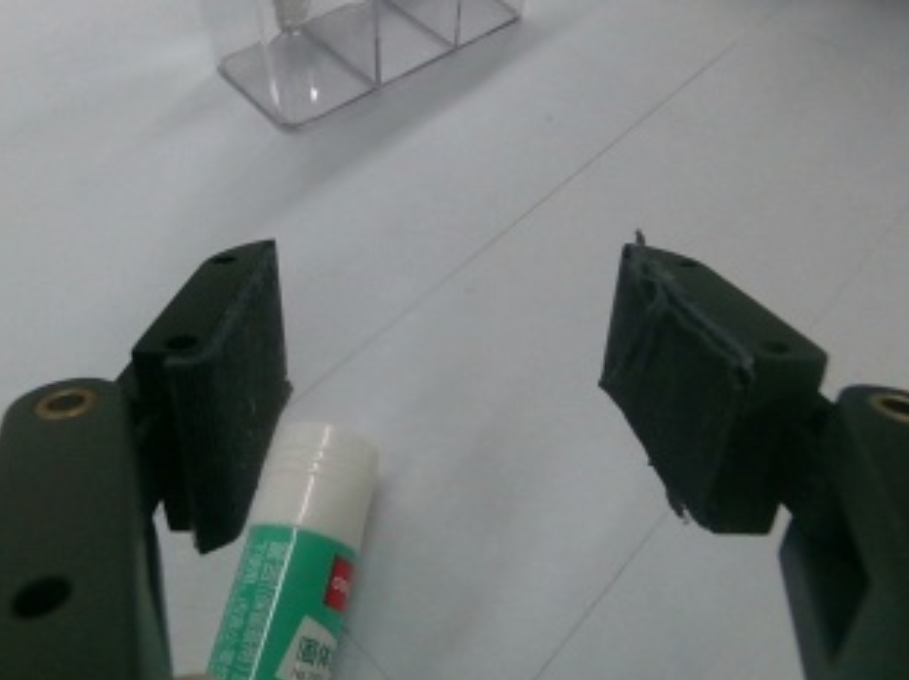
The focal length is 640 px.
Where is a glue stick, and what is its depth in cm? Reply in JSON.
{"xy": [274, 658], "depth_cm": 12.3}
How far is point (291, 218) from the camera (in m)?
0.216
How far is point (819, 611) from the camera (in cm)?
6.9
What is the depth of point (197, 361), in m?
0.076
